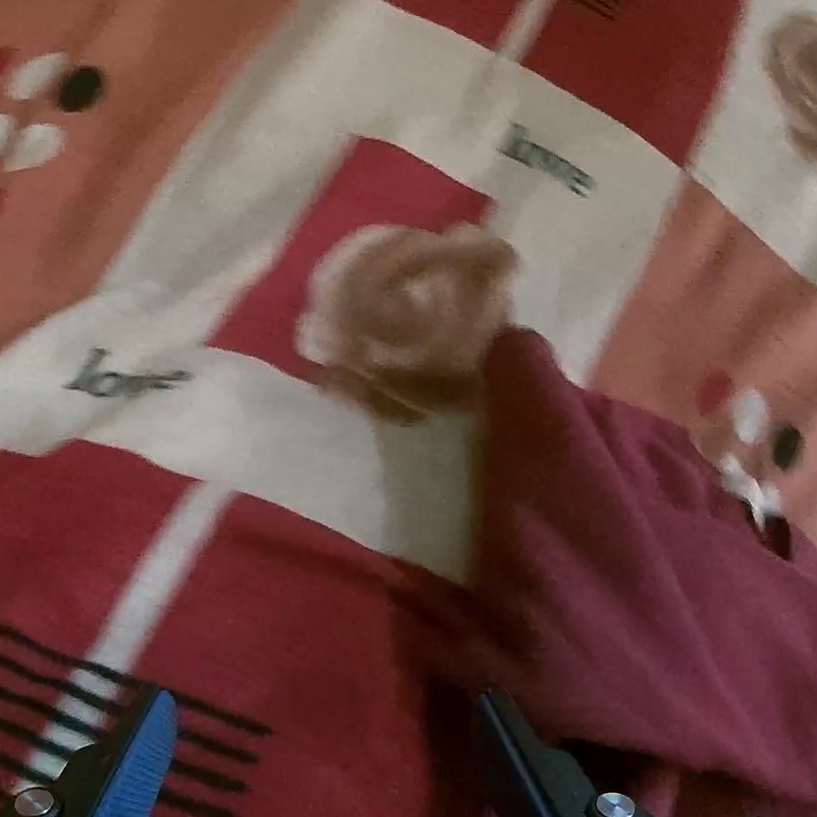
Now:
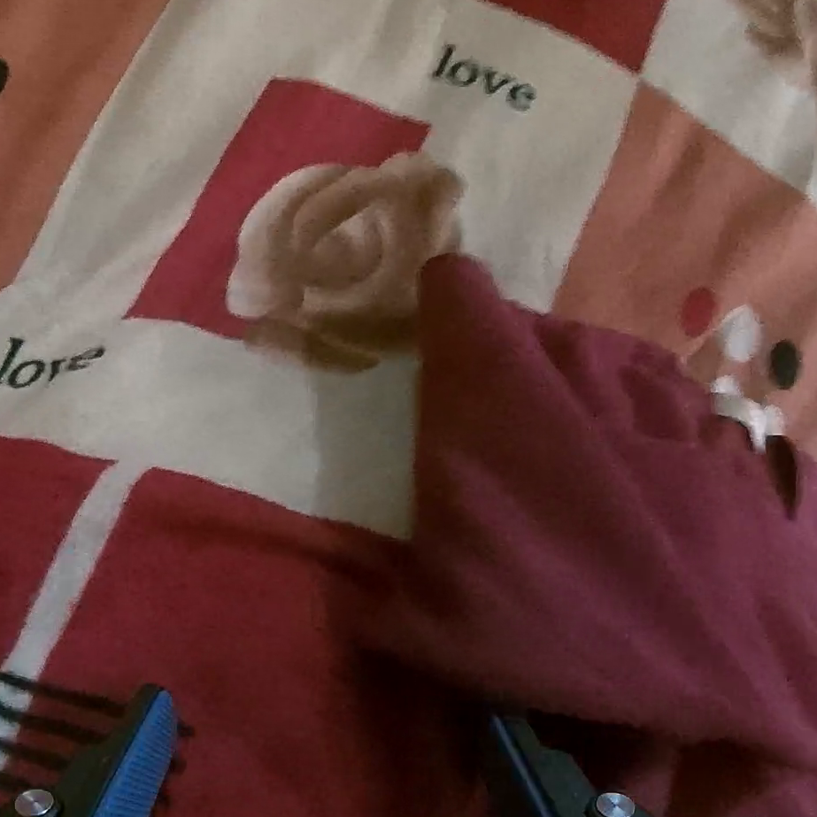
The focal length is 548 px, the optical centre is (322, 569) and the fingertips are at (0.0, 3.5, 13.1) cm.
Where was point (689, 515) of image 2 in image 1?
[693, 580]
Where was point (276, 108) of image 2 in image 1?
[359, 164]
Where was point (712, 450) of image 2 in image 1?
[718, 521]
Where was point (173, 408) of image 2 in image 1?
[250, 437]
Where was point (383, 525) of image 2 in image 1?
[441, 567]
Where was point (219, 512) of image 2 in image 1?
[299, 541]
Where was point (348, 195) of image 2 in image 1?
[415, 258]
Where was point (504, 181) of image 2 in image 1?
[555, 259]
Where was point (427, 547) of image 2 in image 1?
[483, 589]
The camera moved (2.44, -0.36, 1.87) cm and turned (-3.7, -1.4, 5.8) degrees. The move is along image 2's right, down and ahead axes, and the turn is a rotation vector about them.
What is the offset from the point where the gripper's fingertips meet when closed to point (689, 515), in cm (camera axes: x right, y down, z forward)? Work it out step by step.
In image 1: (693, 580)
Lens distortion: too large to triangulate
Estimated depth ≈ 15.0 cm
Right of the camera ≈ 12.0 cm
Down from the camera ≈ -1.8 cm
From the fingertips = (right, down, depth) - fingertips = (12.0, -1.8, 15.0) - (0.0, 3.5, 13.1) = (12.0, -5.3, 1.9) cm
Between the fingers? no
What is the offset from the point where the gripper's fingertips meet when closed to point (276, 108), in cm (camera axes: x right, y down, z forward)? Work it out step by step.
In image 1: (359, 164)
Lens distortion: too large to triangulate
Estimated depth ≈ 19.2 cm
Right of the camera ≈ -2.2 cm
Down from the camera ≈ -22.1 cm
From the fingertips = (right, down, depth) - fingertips = (-2.2, -22.1, 19.2) - (0.0, 3.5, 13.1) = (-2.2, -25.6, 6.1) cm
Between the fingers? no
